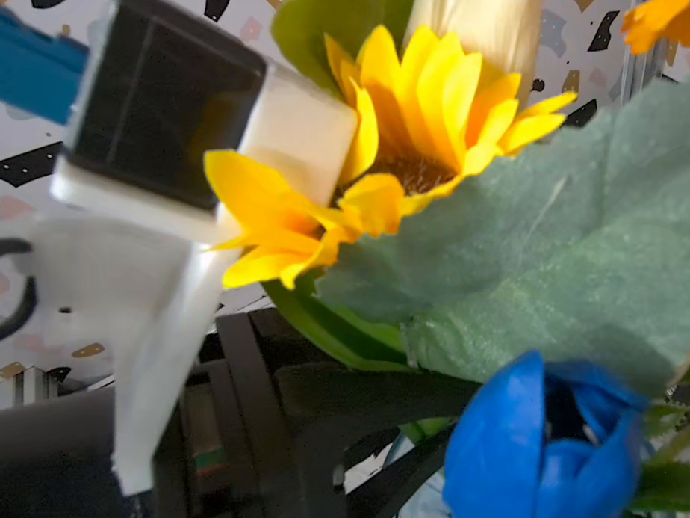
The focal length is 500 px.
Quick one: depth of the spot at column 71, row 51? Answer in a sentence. I'd say 10.6 centimeters.
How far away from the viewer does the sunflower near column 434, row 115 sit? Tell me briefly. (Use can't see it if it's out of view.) 10.8 centimeters, roughly.
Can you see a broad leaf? yes
